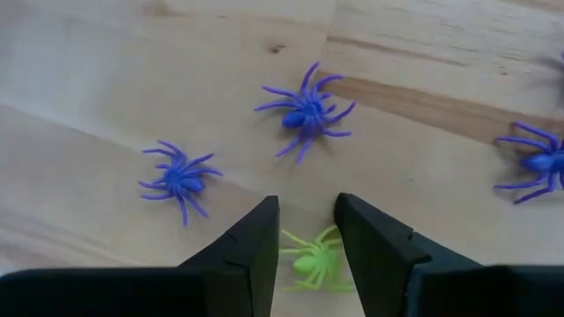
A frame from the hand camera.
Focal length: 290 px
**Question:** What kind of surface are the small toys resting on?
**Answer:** A light wooden surface

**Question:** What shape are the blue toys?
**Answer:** They are shaped like spiders, with rounded bodies and thin, spread-out legs.

**Question:** depth from camera for the green spider @ (314, 262)
Answer in millimeters. Roughly is fine. Tell me briefly.
**Answer:** Approximately 114mm.

**Question:** Can you tell how far the point at (460, 243) is from the camera? Answer in millimeters. Roughly is fine. Tell me briefly.
**Answer:** I'd estimate 106mm.

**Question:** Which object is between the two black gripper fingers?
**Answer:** The green toy spider

**Question:** Is the point at (545, 229) nearer the camera than the point at (72, 202) is?
**Answer:** yes

